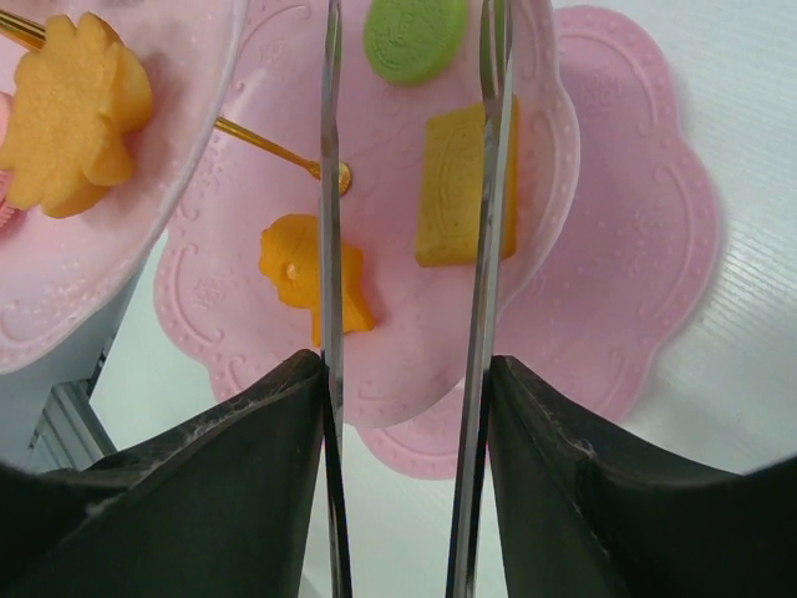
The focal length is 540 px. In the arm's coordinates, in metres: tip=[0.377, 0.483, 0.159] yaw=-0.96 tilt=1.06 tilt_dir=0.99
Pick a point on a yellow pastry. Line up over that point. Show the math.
Yellow pastry: at (452, 158)
Going straight down, the gripper lands at: (446, 360)
Offset right in the image ~ -0.002 m
Offset up in the image ~ 0.066 m
Image right, in the arm's axes = (cos(yaw), sin(yaw)) = (cos(-0.96), sin(-0.96)) = (0.574, -0.819)
Image up, in the arm's axes = (-sin(yaw), cos(yaw)) = (0.819, 0.574)
Move = offset right * image right + offset up * image up = -0.002 * (0.574, -0.819) + 0.066 * (0.819, 0.574) = (0.053, 0.040) m
New position = tip + move = (0.377, 0.483) + (0.053, 0.040) = (0.430, 0.523) m
Distance to move = sqrt(0.053**2 + 0.040**2) = 0.066 m
Lined up before moving (within 0.02 m)? 0.066 >= 0.02, so no
